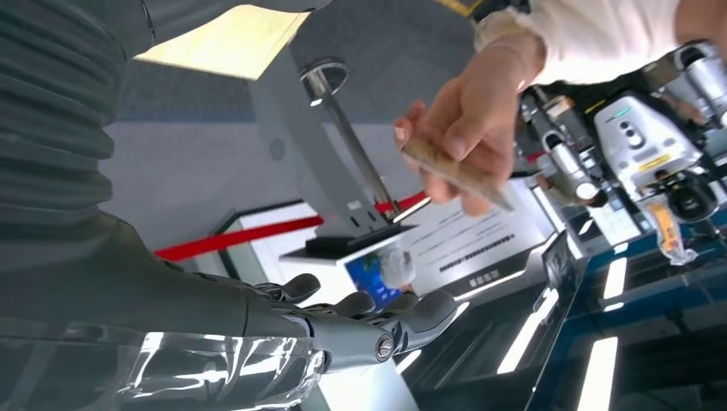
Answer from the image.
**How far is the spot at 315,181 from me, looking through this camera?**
Around 137.3 cm.

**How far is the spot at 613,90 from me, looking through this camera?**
Around 168.0 cm.

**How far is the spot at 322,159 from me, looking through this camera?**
Around 143.6 cm.

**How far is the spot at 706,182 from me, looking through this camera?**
Around 159.1 cm.

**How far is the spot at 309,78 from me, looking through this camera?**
Around 214.0 cm.

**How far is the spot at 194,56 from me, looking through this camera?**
Around 51.3 cm.

